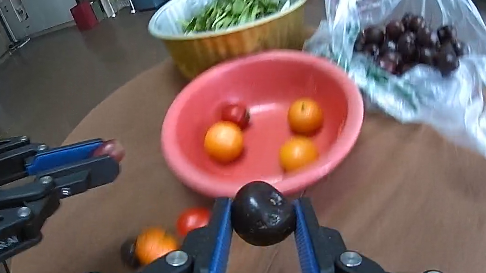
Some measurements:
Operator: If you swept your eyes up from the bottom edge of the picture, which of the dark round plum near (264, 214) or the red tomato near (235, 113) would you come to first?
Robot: the dark round plum
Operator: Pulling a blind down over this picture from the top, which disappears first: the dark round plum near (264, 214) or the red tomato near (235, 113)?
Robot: the red tomato
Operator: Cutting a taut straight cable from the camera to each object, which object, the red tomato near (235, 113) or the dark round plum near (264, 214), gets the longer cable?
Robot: the red tomato
